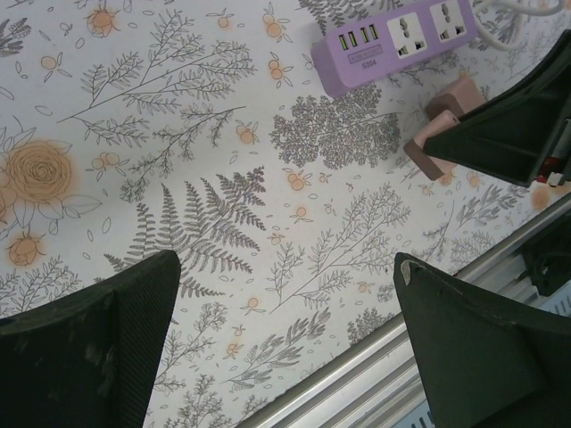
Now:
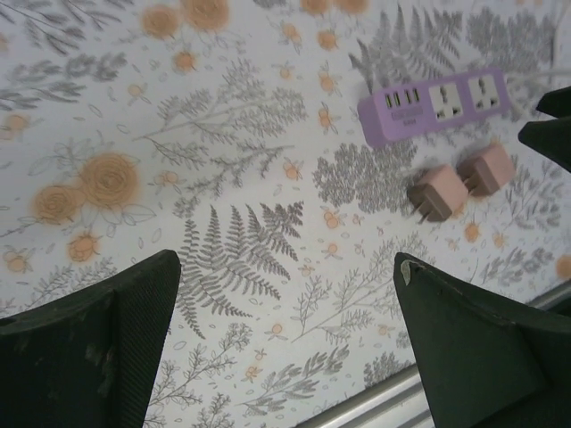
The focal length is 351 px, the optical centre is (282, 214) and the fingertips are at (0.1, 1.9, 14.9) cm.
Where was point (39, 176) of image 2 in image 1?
out of view
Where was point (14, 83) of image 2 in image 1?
out of view
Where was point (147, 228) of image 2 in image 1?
[95, 219]
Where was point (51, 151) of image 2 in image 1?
out of view
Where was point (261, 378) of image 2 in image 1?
[244, 353]
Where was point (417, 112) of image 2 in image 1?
[377, 52]
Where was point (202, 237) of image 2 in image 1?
[157, 220]
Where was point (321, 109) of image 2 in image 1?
[271, 60]
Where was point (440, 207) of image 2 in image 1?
[410, 154]
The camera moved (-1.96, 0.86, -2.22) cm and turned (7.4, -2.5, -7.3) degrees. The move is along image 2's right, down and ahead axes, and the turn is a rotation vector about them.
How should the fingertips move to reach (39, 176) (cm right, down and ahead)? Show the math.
Match in image 1: out of view, so can't triangulate
Depth by eye ≈ 26.5 cm
Right of the camera ≈ -18.6 cm
Down from the camera ≈ -2.9 cm
From the fingertips = (right, down, depth) - fingertips = (-18.6, -2.9, 26.5) - (0.1, 1.9, 14.9) = (-18.7, -4.8, 11.6) cm
Between the fingers? no
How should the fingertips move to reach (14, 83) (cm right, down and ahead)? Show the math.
Match in image 1: out of view, so can't triangulate
Depth by eye ≈ 26.3 cm
Right of the camera ≈ -20.3 cm
Down from the camera ≈ -10.0 cm
From the fingertips = (right, down, depth) - fingertips = (-20.3, -10.0, 26.3) - (0.1, 1.9, 14.9) = (-20.4, -11.9, 11.4) cm
Between the fingers? no
